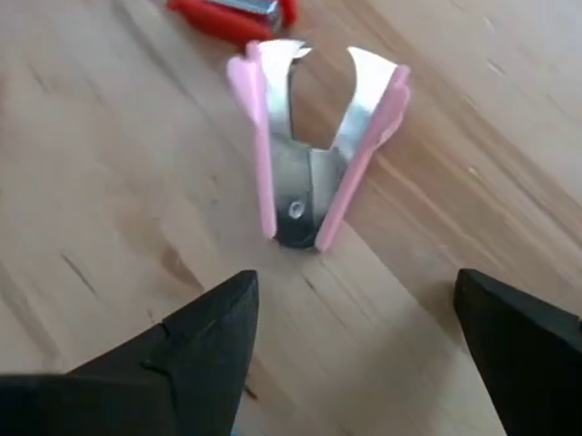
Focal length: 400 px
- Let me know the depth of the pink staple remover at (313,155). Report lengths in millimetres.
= 115
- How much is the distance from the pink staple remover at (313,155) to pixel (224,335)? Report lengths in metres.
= 0.057
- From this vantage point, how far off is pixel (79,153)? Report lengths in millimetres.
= 138
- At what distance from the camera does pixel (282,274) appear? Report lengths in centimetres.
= 11.9
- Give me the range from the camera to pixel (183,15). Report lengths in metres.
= 0.130
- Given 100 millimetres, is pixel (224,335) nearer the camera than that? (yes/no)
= yes
